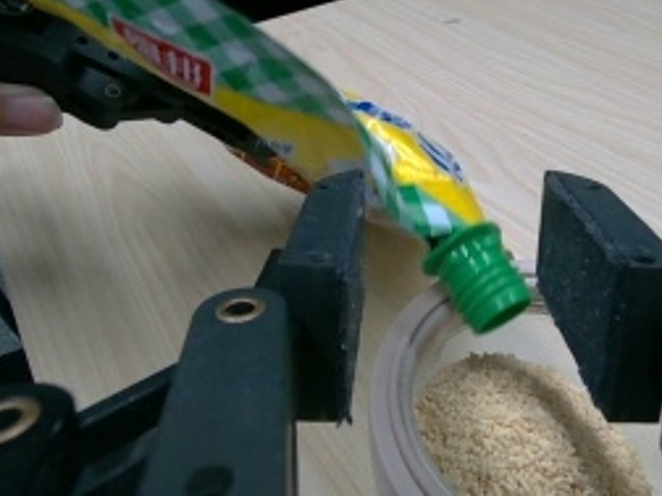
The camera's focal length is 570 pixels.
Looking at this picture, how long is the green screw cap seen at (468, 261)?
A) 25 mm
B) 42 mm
A
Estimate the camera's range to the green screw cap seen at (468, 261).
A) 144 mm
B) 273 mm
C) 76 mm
A
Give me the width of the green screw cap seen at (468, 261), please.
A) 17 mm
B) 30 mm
A
